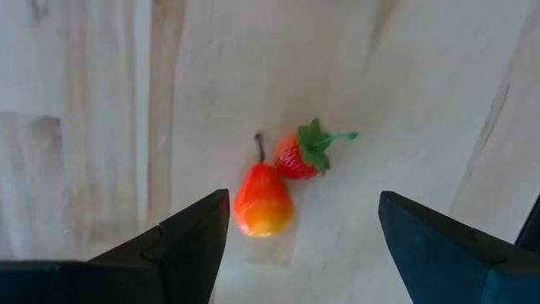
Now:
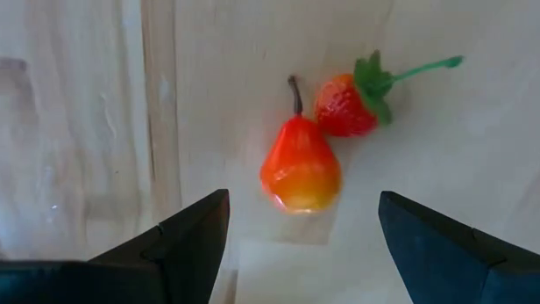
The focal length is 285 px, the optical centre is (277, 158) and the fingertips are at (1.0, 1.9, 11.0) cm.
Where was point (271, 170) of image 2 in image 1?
[240, 203]
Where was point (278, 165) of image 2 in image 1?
[245, 199]
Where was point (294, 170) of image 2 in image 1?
[257, 202]
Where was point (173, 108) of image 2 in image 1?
[168, 154]
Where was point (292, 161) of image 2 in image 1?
[256, 196]
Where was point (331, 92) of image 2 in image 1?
[283, 147]
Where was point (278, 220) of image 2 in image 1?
[247, 244]
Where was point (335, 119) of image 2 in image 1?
[287, 167]
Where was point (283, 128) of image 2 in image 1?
[250, 172]
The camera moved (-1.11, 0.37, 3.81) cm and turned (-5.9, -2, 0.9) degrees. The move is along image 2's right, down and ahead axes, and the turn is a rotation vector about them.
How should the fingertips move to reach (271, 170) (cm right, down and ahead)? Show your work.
Same point in image 1: (240, 203)
Lens distortion: small
Corrected for the turn = (240, 203) rotated by (5.9, 2, -0.9) degrees = (251, 174)
Shift in x = 251 - 271 = -20 px
Pixels from centre = 251 - 277 = -26 px
Depth = (focal length * move right - pixels from centre * move ahead) / shift = (285 * (-1.11) - (-26) * 3.81) / (-20) = (-316.35 - (-99.06)) / (-20) = -217.29 / (-20) = 10.9 cm
Right of the camera = (x - centre x) * depth / focal length = (271 - 277) * 10.9 / 285 = -0.2 cm
Down from the camera = (y - centre y) * depth / focal length = (170 - 158) * 10.9 / 285 = 0.5 cm
Offset = (right, down, depth) - fingertips = (-0.2, 0.5, 10.9) - (1.0, 1.9, 11.0) = (-1.2, -1.4, -0.1) cm
Between the fingers? maybe
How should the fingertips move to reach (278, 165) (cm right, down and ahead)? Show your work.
Same point in image 1: (245, 199)
Lens distortion: small
Corrected for the turn = (245, 199) rotated by (5.9, 2, -0.9) degrees = (256, 170)
Shift in x = 256 - 278 = -22 px
Pixels from centre = 256 - 277 = -21 px
Depth = (focal length * move right - pixels from centre * move ahead) / shift = (285 * (-1.11) - (-21) * 3.81) / (-22) = (-316.35 - (-80.01)) / (-22) = -236.34 / (-22) = 10.7 cm
Right of the camera = (x - centre x) * depth / focal length = (278 - 277) * 10.7 / 285 = 0.0 cm
Down from the camera = (y - centre y) * depth / focal length = (165 - 158) * 10.7 / 285 = 0.3 cm
Offset = (right, down, depth) - fingertips = (0.0, 0.3, 10.7) - (1.0, 1.9, 11.0) = (-1.0, -1.6, -0.3) cm
Between the fingers? maybe
